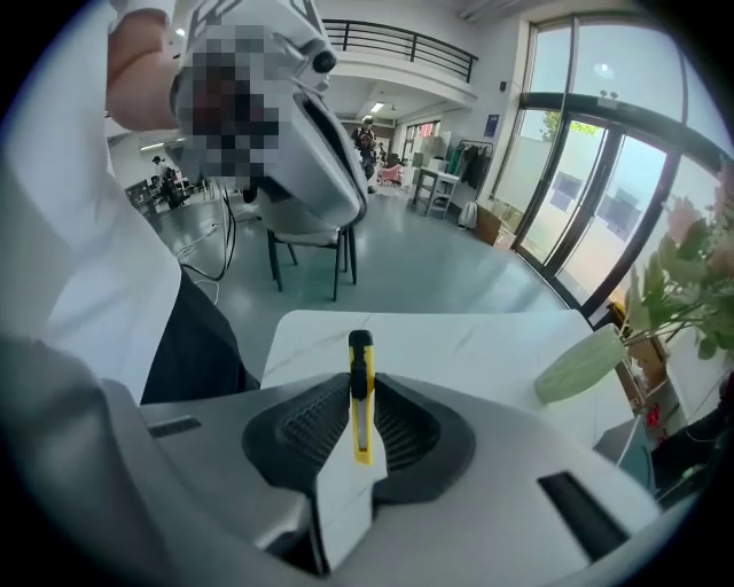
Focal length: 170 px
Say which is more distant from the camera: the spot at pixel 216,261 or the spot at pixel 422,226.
the spot at pixel 422,226
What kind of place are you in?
A bright indoor room with large glass doors
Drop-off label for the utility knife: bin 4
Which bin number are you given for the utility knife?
The utility knife should go in bin 4.
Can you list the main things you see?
Utility knife, white table, vase with flowers, chair, glass doors, person
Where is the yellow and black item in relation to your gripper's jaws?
Between the jaws
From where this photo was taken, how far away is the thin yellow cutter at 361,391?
0.10 meters
